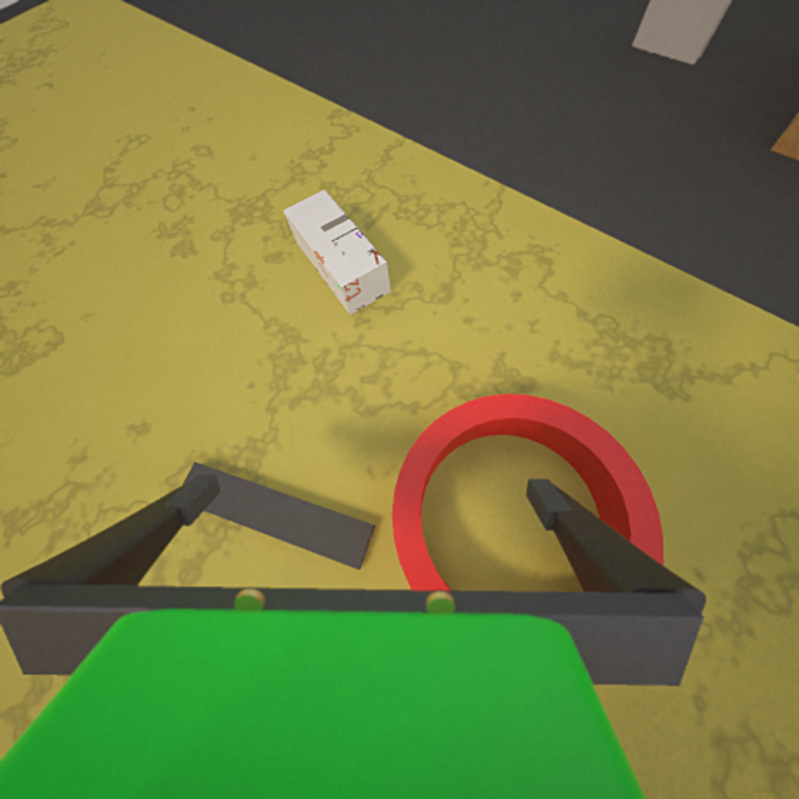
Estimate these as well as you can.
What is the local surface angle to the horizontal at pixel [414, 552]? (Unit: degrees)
0 deg
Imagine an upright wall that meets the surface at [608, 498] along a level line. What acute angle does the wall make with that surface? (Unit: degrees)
0 deg
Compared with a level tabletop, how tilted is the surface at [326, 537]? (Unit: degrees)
0 deg
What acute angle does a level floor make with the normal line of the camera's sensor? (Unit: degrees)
67 deg
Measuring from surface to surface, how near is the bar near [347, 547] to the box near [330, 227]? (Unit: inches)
4 inches
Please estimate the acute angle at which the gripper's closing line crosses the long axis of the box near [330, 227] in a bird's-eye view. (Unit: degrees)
56 deg
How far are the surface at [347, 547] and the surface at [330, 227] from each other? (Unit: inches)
6 inches
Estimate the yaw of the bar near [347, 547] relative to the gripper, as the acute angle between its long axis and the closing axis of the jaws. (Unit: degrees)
18 deg
